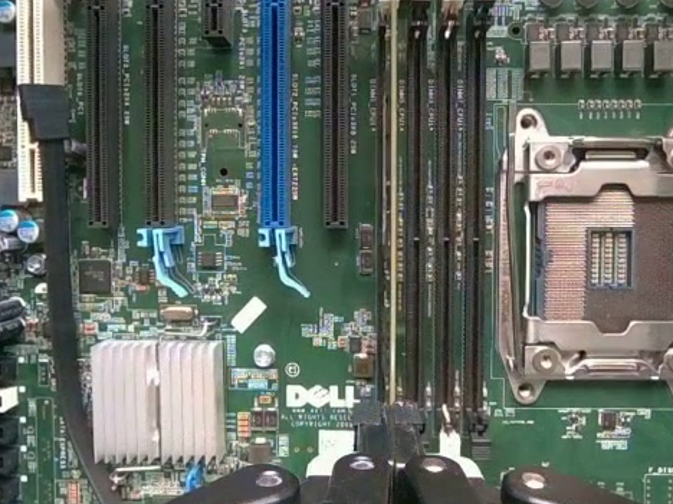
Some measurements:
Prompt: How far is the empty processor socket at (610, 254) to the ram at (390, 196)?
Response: 79 millimeters

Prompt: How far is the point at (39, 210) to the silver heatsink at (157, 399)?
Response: 81 millimeters

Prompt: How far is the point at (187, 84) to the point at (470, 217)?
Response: 110 millimeters

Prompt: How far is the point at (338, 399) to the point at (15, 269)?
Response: 126 millimeters

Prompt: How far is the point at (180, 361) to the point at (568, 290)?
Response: 136 millimeters

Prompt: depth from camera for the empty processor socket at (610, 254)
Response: 194 millimeters

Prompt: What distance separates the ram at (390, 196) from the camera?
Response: 192 millimeters

